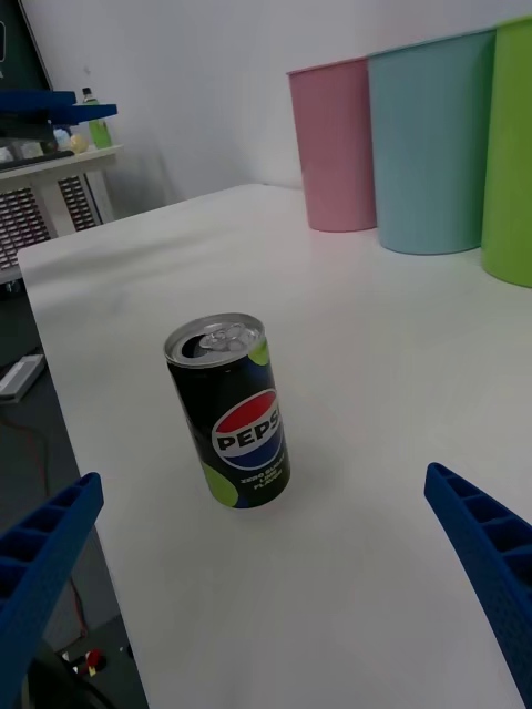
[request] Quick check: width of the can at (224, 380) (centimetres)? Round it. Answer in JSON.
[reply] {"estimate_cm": 5}
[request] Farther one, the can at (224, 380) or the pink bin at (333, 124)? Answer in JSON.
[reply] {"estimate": "pink bin"}
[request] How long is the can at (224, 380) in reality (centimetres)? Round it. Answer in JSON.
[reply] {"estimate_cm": 11}
